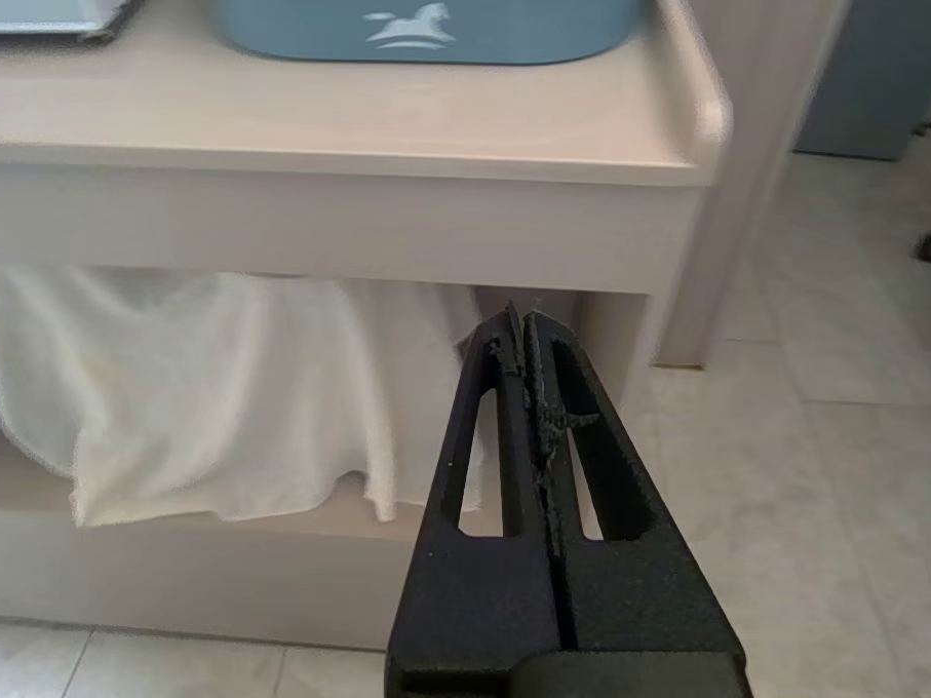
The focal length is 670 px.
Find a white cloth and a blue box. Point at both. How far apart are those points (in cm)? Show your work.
White cloth: pixel (201, 388), depth ≈ 69.7 cm
Blue box: pixel (461, 32), depth ≈ 45.0 cm
Gap in the image plane ≈ 36.8 cm
Depth gap = 69.7 − 45.0 = 24.7 cm
Distance = √(gap in the image plane² + depth gap²) = √(36.8² + 24.7²) = 44.3 cm
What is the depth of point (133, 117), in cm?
41.8
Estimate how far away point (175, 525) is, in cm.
77.8
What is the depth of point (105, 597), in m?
0.966
